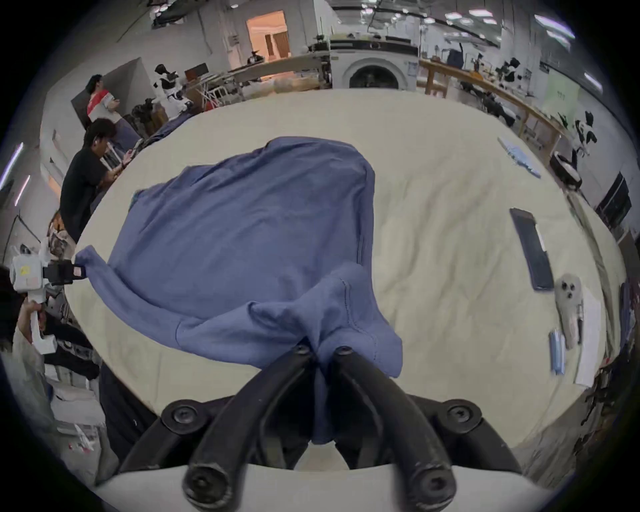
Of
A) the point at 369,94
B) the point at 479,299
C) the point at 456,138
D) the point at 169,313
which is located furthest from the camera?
the point at 369,94

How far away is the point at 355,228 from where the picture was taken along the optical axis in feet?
0.82

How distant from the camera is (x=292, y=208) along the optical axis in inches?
10.80

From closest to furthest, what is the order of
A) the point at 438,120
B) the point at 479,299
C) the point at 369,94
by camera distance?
the point at 479,299 → the point at 438,120 → the point at 369,94

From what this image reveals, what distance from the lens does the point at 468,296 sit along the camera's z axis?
0.19m

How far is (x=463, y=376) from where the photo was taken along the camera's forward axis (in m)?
0.14

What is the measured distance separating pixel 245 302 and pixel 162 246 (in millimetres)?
226

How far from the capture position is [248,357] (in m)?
0.16

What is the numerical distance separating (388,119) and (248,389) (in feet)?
1.98

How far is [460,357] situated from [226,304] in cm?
29.0

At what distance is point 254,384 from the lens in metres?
0.07

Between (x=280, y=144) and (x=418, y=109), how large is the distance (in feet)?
1.71

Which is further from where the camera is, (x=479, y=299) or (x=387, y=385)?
(x=479, y=299)

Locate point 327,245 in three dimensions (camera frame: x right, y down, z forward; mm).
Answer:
(9, -13, 241)

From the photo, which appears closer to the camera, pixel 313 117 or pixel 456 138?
pixel 456 138

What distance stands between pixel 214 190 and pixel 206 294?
0.21 metres

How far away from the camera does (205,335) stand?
0.17 m

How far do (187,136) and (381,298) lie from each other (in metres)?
0.89

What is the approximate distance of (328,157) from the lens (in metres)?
0.29

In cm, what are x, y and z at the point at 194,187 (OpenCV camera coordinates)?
(-26.9, -14.8, 33.3)

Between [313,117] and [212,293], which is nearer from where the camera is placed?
[212,293]

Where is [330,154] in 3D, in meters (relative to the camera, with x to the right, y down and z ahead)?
(0.017, -0.174, 0.293)

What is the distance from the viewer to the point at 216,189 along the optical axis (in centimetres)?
32.7
